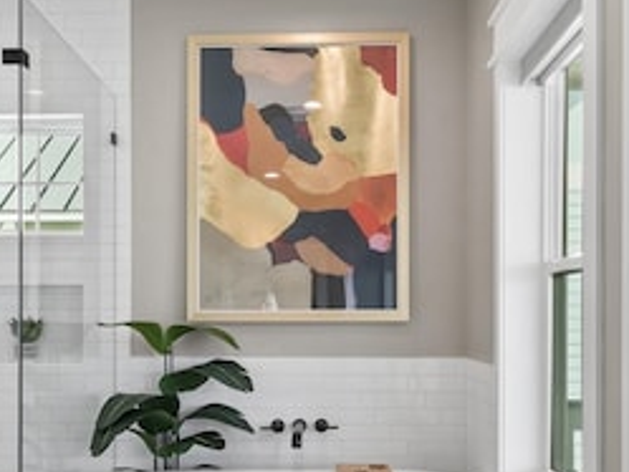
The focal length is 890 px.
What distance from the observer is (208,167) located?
3.80 meters

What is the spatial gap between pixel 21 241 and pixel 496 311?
1.62 m

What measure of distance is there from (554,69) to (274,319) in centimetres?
152

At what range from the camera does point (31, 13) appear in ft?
9.55

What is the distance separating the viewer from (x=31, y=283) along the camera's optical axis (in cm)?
289

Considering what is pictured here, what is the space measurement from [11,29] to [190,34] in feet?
3.79

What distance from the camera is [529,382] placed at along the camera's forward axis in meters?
3.02

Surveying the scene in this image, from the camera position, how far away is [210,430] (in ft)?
12.1

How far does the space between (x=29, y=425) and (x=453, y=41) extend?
2327mm

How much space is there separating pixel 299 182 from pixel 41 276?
1220 millimetres

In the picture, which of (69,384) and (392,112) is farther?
(392,112)

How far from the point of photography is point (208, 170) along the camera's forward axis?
380 cm

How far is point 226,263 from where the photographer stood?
12.4 ft

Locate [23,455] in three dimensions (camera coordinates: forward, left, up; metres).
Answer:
(2.73, 0.92, -0.69)

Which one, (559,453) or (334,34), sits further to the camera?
(334,34)

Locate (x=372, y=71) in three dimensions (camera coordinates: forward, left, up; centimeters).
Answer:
(382, -24, 68)

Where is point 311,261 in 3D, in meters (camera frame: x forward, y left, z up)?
(3.76, 0.01, -0.11)

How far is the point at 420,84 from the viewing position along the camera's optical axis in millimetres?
3847

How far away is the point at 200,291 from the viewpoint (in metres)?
3.76

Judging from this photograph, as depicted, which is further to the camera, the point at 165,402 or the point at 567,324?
the point at 165,402

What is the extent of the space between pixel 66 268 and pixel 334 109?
1323 millimetres
